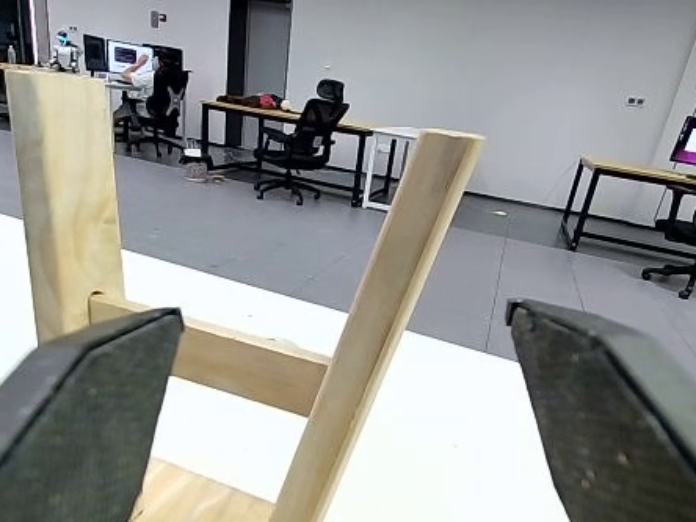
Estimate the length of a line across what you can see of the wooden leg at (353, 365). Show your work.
Physical span ~ 1.7 cm
Endpoints: (334, 357), (381, 377)
Span in pixels = sqrt((381 - 334)**2 + (377 - 357)**2) = 51 px
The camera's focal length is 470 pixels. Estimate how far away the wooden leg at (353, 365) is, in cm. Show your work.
Distance from the camera = focal length * physical span / span in pixels = 470 * 1.7 / 51 = 15.7 cm
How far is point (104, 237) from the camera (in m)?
0.20
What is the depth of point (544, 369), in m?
0.09
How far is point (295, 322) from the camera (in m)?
0.48
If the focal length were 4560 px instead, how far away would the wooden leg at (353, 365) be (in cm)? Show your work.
Distance from the camera = focal length * physical span / span in pixels = 4560 * 1.7 / 51 = 152.0 cm
